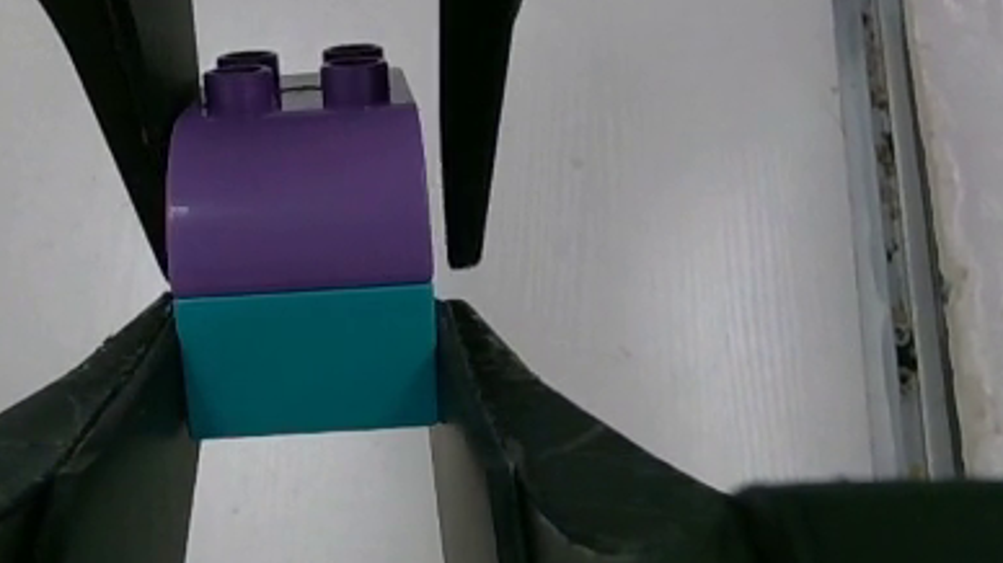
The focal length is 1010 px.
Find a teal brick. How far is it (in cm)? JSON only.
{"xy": [334, 360], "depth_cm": 12.6}
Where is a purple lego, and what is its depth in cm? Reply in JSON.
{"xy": [295, 182], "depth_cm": 12.3}
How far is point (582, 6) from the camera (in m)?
0.468
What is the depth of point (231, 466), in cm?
39.7
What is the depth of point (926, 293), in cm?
41.7
